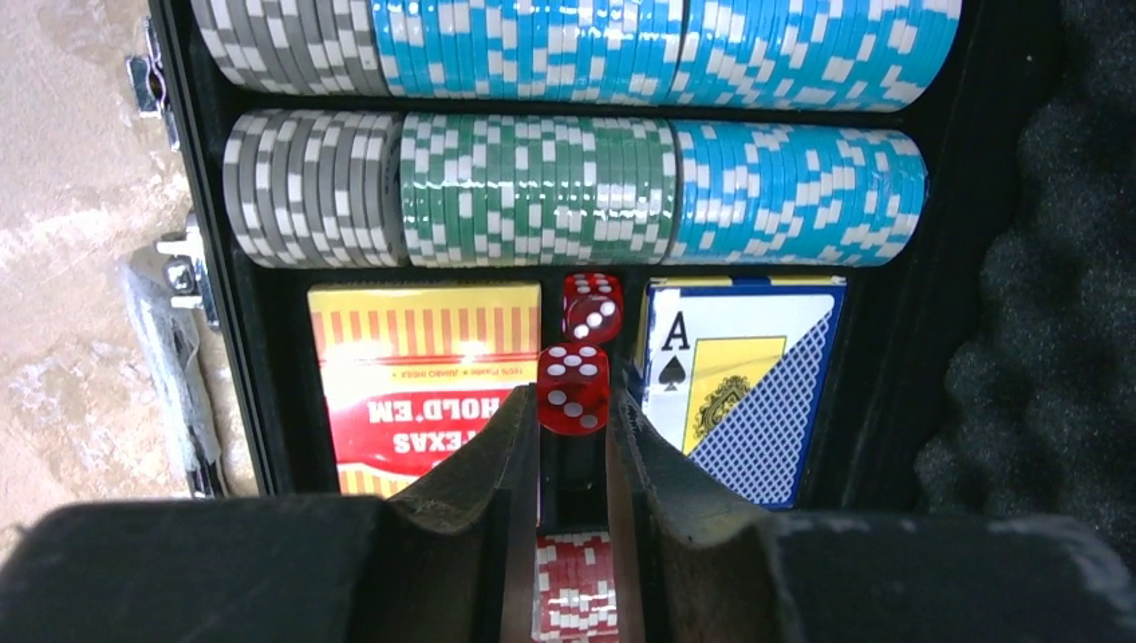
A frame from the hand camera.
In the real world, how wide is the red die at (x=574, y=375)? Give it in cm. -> about 1.7 centimeters
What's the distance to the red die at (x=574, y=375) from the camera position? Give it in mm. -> about 140 millimeters
